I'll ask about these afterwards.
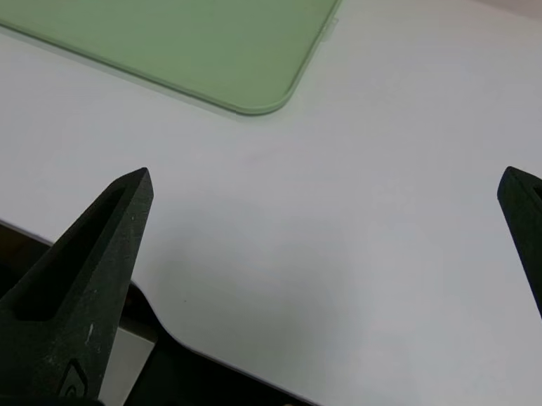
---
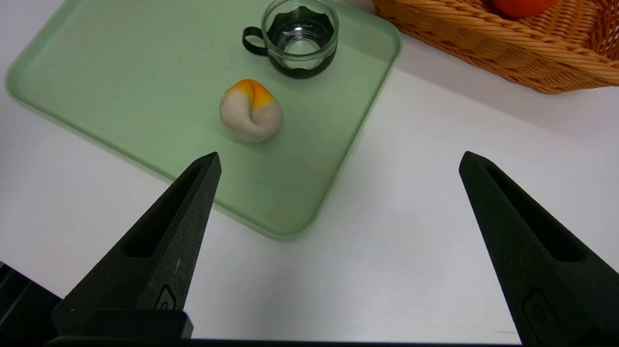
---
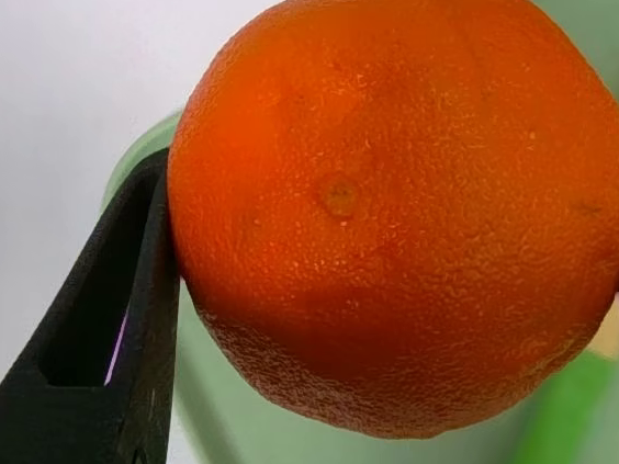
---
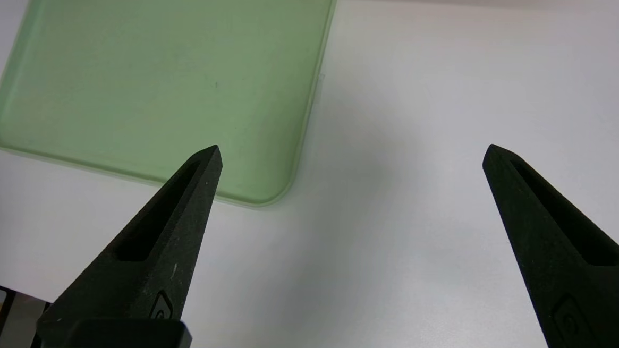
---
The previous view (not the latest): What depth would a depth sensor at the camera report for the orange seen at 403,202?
3.2 inches.
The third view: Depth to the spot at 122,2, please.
9.6 inches.
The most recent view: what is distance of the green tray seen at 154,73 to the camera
15.0 inches.
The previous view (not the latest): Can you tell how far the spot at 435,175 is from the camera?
3.2 inches.
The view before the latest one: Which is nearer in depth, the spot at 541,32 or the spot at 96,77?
The spot at 541,32.
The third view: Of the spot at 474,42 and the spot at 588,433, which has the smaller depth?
The spot at 474,42.
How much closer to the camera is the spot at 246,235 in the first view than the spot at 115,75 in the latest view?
3.3 inches.
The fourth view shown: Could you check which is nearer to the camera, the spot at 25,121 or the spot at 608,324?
The spot at 608,324.
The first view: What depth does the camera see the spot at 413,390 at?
10.6 inches.
